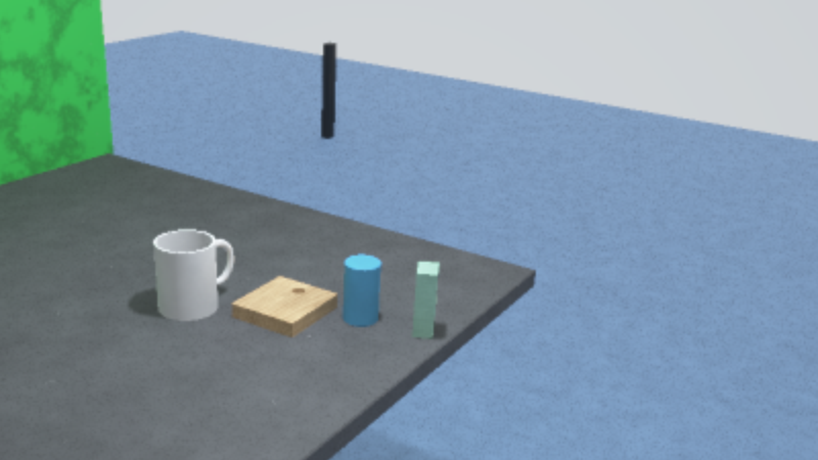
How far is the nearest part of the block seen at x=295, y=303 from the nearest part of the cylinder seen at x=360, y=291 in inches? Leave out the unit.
0.8

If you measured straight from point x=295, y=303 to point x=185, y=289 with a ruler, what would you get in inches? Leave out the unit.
5.6

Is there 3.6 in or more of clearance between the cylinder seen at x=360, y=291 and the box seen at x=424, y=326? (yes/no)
no

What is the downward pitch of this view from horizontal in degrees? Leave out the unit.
21

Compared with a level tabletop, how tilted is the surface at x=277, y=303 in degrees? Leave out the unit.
0

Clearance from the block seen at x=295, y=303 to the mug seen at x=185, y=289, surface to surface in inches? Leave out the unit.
1.1

